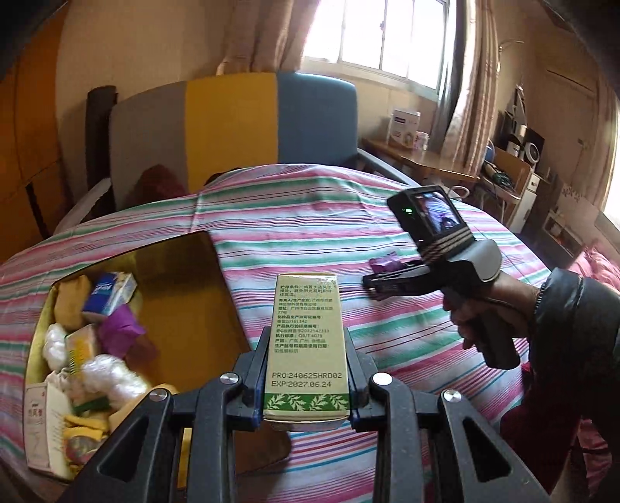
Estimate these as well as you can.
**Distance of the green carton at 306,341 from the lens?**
9.1 centimeters

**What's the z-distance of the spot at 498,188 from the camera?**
119.5 centimeters

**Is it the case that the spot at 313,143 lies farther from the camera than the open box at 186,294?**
yes

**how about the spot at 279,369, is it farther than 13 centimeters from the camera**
no

